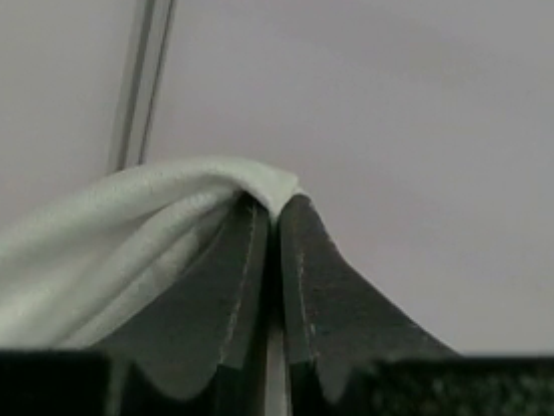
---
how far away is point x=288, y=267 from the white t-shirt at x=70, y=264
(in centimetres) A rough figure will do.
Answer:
approx. 8 cm
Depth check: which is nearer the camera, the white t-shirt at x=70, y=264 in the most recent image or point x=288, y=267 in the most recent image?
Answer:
point x=288, y=267 in the most recent image
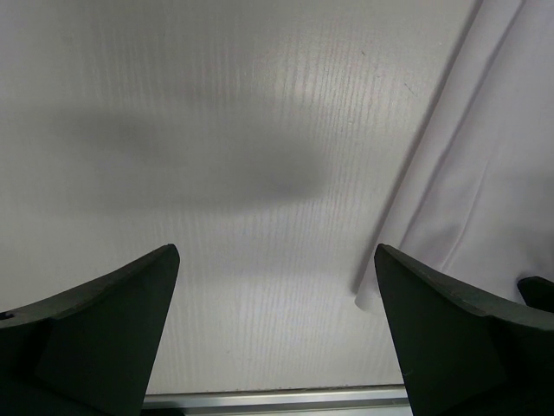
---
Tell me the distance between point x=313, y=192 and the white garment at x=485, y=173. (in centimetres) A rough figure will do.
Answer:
approx. 10 cm
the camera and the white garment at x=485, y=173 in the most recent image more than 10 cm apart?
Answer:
yes
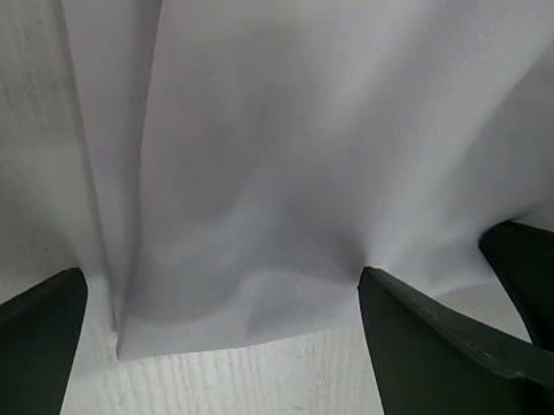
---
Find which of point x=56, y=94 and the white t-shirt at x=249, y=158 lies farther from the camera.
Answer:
the white t-shirt at x=249, y=158
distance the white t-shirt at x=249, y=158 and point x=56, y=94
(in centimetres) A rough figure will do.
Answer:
approx. 5 cm
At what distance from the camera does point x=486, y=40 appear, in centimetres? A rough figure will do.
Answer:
approx. 15 cm
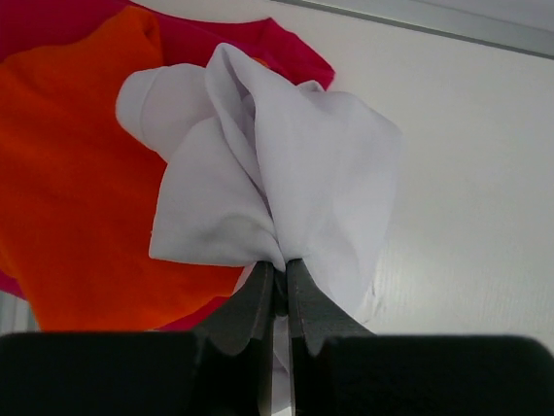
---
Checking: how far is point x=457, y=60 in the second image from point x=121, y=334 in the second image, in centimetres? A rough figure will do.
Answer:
approx. 19 cm
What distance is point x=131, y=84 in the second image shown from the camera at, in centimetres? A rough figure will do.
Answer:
approx. 16 cm
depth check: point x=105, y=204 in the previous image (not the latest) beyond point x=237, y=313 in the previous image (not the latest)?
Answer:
no
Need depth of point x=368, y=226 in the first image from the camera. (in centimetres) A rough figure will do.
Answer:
approx. 79 cm
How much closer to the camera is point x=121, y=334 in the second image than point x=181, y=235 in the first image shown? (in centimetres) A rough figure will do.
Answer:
6 cm
